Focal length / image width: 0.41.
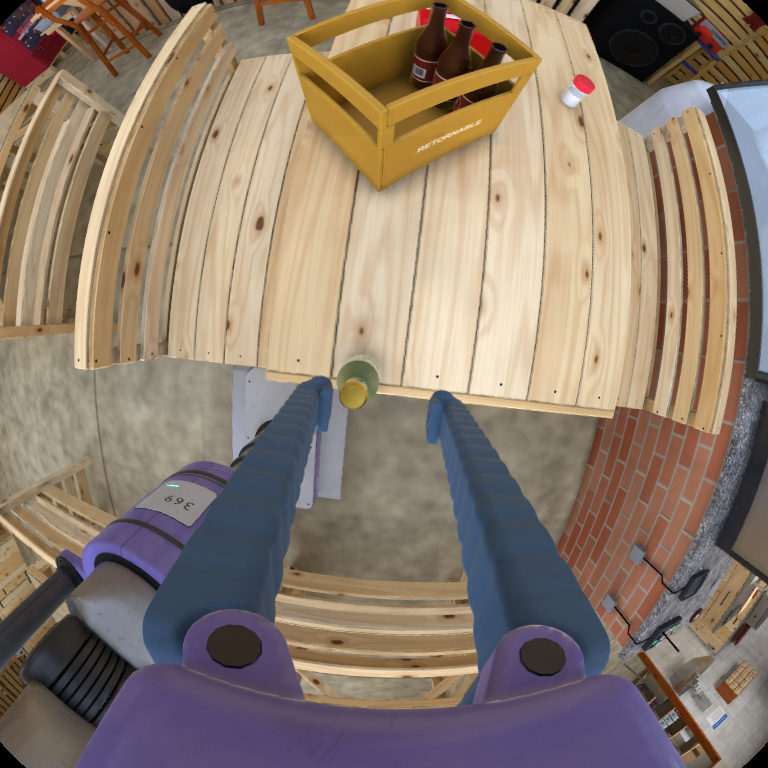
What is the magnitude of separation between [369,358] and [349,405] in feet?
0.589

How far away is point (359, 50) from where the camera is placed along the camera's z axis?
0.323m

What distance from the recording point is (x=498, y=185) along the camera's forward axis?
19.88 inches

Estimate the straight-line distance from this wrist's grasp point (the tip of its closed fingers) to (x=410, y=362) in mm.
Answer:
267

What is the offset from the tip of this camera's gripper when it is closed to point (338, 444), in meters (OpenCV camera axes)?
(-0.183, 0.225, 0.974)

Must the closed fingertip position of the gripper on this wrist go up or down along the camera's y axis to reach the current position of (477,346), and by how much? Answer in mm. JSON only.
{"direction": "up", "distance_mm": 92}

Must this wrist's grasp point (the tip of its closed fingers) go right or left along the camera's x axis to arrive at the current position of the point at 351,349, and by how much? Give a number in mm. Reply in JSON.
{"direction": "left", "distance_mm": 53}

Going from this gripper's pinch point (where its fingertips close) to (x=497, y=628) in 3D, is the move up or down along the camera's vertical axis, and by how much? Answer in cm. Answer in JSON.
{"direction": "down", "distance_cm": 3.6}

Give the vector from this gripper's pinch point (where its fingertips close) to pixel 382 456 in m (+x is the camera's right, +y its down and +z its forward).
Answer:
(-0.003, 0.309, 1.125)

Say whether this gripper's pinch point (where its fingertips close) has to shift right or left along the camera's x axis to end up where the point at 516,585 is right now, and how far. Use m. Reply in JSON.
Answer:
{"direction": "right", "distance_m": 0.037}

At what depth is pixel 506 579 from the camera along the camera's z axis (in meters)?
0.067

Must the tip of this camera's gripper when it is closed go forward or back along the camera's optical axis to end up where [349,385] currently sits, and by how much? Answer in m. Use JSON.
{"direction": "forward", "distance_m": 0.029}

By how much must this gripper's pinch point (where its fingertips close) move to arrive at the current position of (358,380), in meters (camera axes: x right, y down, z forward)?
(-0.026, -0.028, 0.064)

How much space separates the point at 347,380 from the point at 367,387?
26 mm

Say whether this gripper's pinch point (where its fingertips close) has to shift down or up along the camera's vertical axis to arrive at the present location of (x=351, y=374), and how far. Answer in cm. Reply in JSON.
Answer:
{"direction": "up", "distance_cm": 3.5}

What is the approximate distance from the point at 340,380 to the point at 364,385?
0.177 ft

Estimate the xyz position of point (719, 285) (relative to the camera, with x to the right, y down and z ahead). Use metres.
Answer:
(1.009, -0.296, 0.529)

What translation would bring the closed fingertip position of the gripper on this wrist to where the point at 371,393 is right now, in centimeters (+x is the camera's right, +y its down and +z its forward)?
(-1.2, -1.1, 11.0)

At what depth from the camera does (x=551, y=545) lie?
0.078 m

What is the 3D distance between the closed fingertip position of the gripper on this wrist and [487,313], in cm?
34.6
